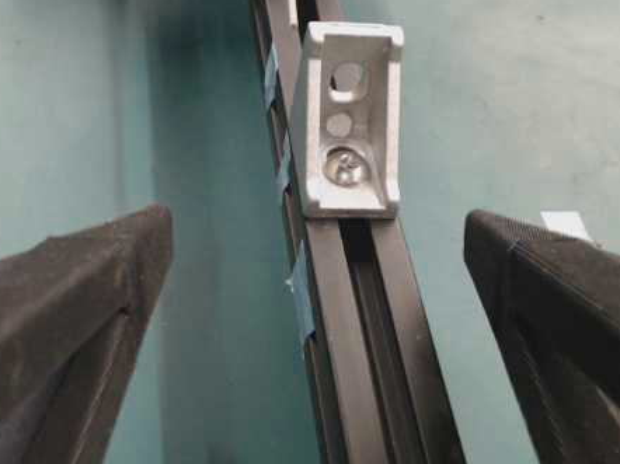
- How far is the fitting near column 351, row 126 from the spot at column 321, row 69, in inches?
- about 0.6 inches
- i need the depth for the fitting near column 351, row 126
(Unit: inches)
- about 7.2 inches
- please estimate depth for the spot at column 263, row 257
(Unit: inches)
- about 8.3 inches
